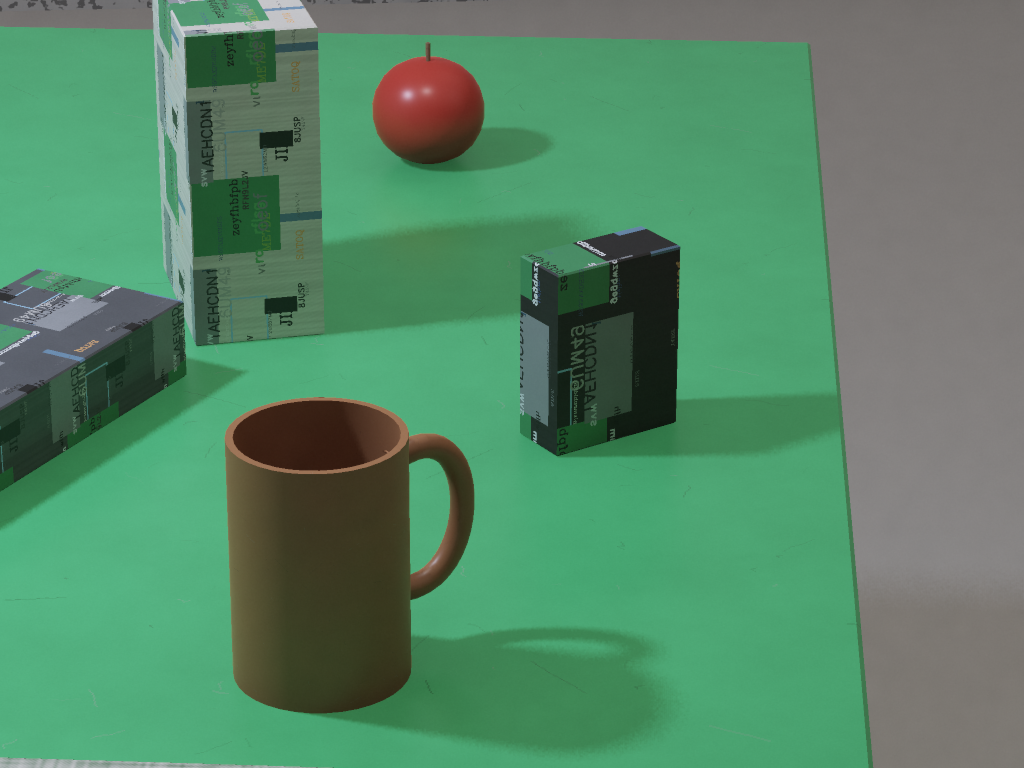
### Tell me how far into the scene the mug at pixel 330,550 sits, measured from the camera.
From the lens, the mug at pixel 330,550 is about 123 centimeters away.

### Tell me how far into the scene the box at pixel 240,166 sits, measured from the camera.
From the lens, the box at pixel 240,166 is about 155 centimeters away.

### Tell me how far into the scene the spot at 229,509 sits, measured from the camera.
From the lens, the spot at 229,509 is about 125 centimeters away.

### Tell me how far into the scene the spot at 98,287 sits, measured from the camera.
From the lens, the spot at 98,287 is about 155 centimeters away.

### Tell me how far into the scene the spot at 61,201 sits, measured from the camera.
From the lens, the spot at 61,201 is about 176 centimeters away.

